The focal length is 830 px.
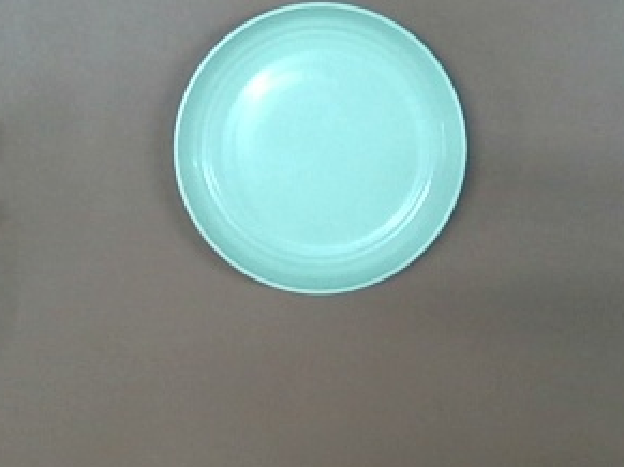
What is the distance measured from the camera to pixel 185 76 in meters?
0.581

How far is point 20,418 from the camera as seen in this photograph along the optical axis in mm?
629

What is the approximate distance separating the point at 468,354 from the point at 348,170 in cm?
16.4

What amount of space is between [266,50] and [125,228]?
16.4cm

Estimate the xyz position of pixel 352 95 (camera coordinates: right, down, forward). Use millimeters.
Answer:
(28, -97, 580)

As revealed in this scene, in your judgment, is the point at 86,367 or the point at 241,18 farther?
the point at 86,367

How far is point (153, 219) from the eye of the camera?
60.0 centimetres

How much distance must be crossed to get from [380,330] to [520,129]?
0.176 metres

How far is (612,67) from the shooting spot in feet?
1.910

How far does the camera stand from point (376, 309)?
61.3cm

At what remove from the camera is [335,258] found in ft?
1.950

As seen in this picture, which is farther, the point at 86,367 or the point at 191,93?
the point at 86,367

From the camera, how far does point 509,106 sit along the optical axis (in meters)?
0.587

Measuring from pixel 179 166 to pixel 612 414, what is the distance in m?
0.369

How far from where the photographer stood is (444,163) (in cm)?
57.7

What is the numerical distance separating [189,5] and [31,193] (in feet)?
0.584

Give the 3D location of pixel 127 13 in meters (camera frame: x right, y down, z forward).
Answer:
(-0.129, -0.154, 0.573)

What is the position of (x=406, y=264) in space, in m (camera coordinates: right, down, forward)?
(0.065, 0.021, 0.583)

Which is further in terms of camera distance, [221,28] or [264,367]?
[264,367]

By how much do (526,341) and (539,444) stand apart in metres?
0.082

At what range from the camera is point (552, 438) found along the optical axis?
0.632 metres
